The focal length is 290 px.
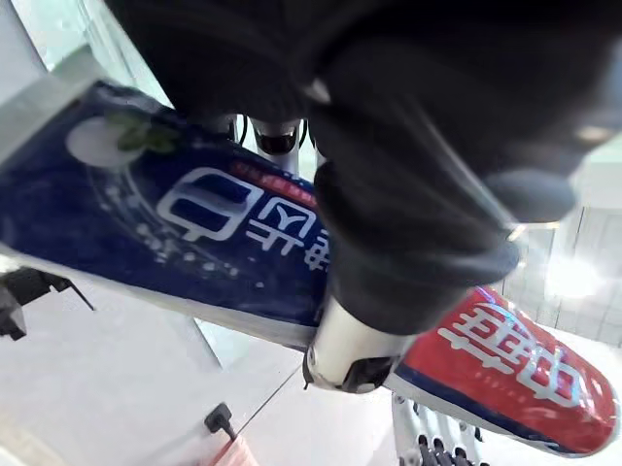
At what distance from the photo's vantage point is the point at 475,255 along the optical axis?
0.06 metres

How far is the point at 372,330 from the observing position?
8.0 centimetres

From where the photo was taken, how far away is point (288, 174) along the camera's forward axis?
4.27 inches

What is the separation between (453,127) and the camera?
0.05m

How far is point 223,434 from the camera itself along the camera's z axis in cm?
70.6

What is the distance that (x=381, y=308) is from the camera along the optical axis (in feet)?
0.24

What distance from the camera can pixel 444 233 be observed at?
0.06 meters

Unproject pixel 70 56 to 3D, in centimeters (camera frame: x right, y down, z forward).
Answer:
(-9.8, -7.3, 11.4)

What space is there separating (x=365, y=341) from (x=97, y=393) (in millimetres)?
612

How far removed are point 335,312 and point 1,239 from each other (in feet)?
0.31

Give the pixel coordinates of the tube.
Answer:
(243, 243)

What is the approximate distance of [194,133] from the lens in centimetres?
10.6

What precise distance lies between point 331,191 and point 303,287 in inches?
1.39

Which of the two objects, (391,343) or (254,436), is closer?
(391,343)

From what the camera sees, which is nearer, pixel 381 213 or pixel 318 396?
pixel 381 213

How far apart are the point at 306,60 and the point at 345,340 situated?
0.07 metres

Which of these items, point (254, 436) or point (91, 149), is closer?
point (91, 149)

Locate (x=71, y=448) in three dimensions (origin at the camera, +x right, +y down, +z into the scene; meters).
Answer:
(-0.395, 0.325, 0.463)
